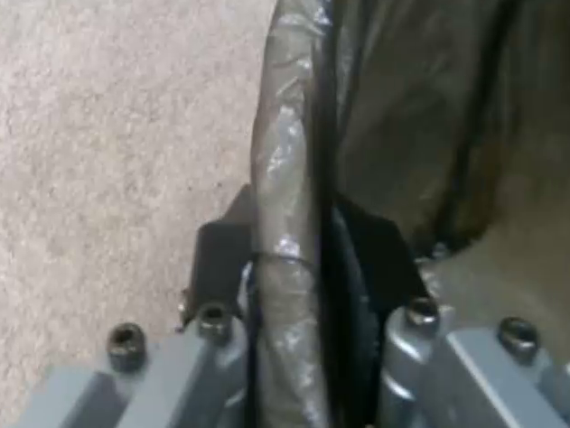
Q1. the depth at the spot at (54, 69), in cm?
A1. 37.9 cm.

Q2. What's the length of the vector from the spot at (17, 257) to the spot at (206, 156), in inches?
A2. 6.3 in.

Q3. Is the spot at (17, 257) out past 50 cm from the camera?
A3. No.

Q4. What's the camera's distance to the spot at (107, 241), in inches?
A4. 13.2 in.

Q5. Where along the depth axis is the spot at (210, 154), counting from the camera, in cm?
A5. 36.9 cm.

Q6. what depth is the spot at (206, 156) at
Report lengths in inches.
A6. 14.5 in.

